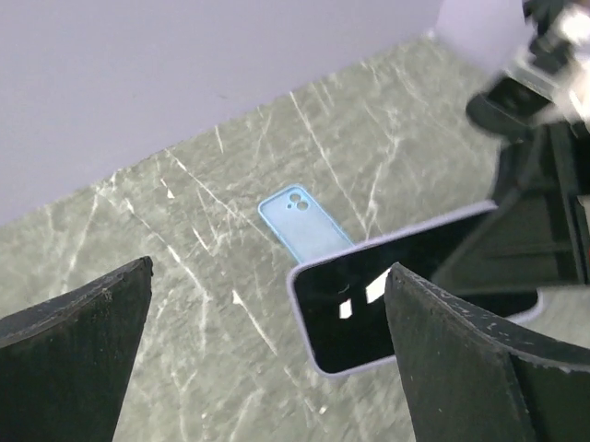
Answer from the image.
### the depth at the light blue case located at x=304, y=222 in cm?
55.4

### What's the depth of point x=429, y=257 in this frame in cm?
25.6

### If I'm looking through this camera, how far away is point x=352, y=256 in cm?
25.6

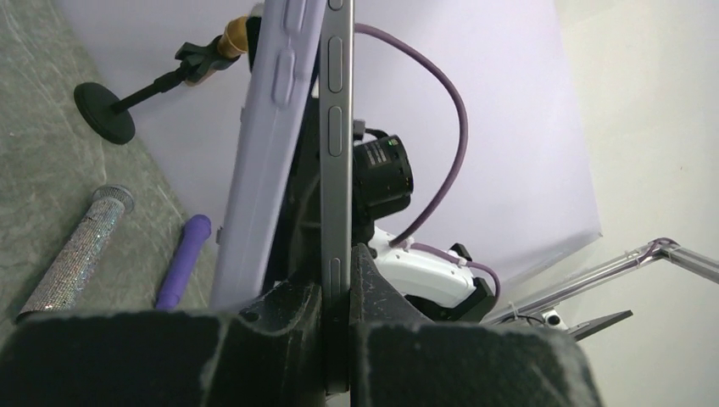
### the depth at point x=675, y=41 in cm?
83.6

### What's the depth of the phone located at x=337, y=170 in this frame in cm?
9.5

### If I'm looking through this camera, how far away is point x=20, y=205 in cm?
40.6

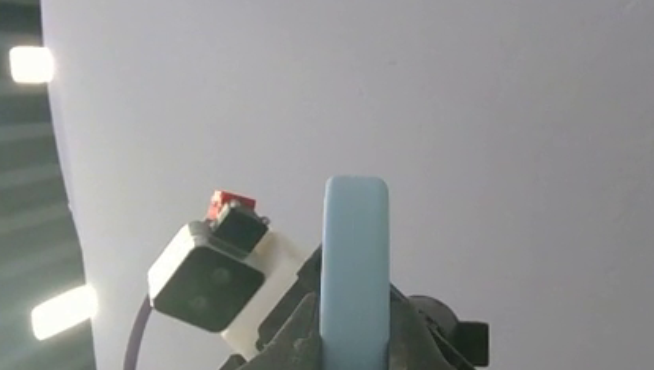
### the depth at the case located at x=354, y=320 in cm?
11.3

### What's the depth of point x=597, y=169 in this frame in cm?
69.2

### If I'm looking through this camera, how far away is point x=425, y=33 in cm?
72.4

